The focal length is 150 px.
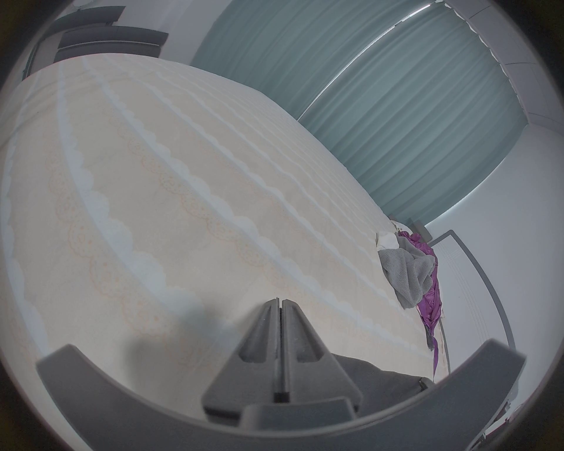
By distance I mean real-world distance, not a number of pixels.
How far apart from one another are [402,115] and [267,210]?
1572 mm

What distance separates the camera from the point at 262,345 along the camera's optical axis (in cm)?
5.5

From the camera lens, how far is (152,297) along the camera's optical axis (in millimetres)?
60

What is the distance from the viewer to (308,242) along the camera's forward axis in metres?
0.175

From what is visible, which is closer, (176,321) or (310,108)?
(176,321)

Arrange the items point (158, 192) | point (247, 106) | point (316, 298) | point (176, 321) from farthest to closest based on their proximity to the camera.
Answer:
point (247, 106)
point (316, 298)
point (158, 192)
point (176, 321)

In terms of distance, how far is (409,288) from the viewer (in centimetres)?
27.1

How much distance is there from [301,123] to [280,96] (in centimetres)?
34.1

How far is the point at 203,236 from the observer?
0.329ft

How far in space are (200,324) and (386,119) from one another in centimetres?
162.1

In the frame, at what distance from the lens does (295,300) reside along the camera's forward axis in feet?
0.387

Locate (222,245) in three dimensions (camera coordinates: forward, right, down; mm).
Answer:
(106, -43, 14)

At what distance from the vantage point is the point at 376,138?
3.590 ft

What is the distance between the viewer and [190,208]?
0.105m

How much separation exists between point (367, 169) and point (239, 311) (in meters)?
1.559

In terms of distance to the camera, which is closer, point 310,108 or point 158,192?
point 158,192

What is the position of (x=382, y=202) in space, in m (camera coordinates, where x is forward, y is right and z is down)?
(1.385, 1.032, -0.238)

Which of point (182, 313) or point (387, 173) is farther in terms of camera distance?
point (387, 173)

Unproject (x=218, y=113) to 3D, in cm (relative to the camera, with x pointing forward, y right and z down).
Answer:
(23.1, -11.8, -20.9)

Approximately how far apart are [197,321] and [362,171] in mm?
1576

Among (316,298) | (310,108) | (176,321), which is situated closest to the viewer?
(176,321)

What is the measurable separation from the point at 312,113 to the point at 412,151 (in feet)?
3.185

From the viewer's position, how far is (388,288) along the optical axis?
0.266 meters
